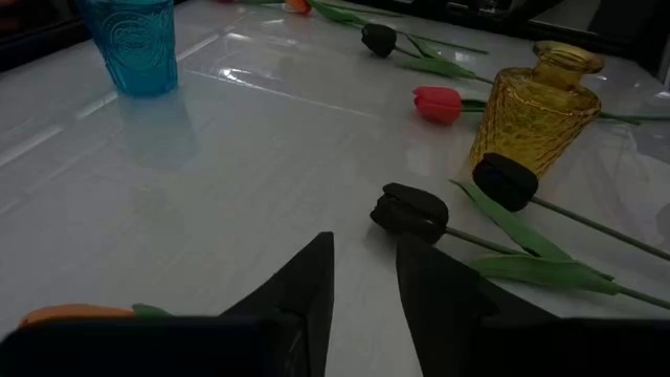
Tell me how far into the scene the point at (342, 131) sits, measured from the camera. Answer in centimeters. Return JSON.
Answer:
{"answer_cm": 30.9}
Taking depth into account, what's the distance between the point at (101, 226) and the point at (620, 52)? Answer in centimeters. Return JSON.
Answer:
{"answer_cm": 78.6}
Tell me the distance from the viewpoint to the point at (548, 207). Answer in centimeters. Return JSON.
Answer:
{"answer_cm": 25.0}
